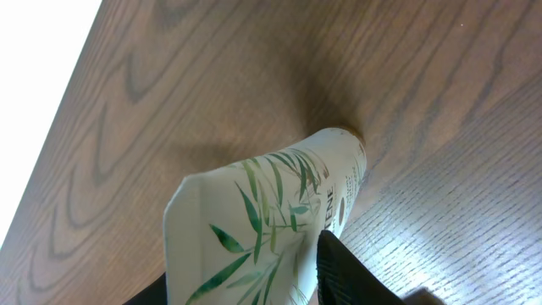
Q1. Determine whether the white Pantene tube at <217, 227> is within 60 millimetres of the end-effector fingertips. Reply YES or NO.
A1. YES.

